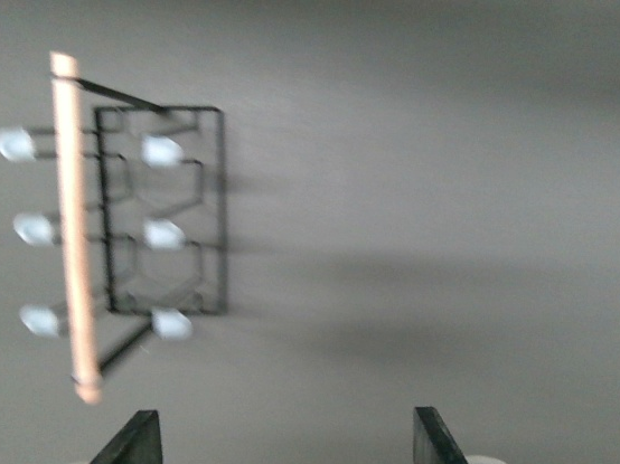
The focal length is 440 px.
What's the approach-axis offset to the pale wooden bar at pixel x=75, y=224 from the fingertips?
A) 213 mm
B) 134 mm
B)

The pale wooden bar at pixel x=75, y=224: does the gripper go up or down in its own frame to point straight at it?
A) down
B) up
B)

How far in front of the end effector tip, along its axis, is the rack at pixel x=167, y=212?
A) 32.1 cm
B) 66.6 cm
A)

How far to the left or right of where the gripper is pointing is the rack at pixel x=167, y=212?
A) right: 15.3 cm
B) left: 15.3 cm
B)

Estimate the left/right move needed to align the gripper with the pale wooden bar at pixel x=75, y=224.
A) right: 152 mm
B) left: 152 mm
B)

